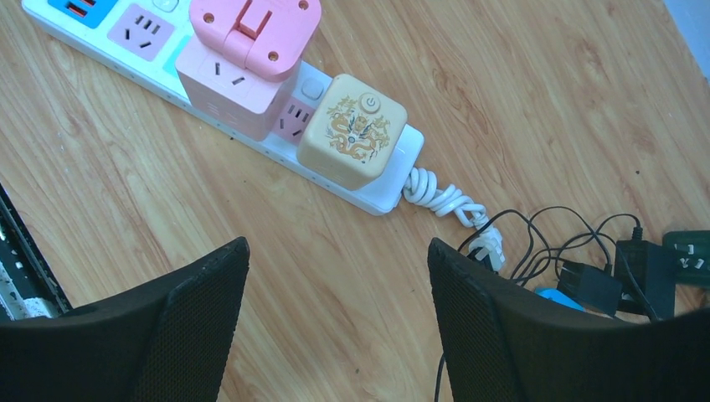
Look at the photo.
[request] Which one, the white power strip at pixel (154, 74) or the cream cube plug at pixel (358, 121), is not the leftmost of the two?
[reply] the cream cube plug
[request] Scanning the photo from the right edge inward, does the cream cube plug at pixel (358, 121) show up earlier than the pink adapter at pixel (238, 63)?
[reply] yes
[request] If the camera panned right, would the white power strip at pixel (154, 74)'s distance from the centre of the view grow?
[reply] yes
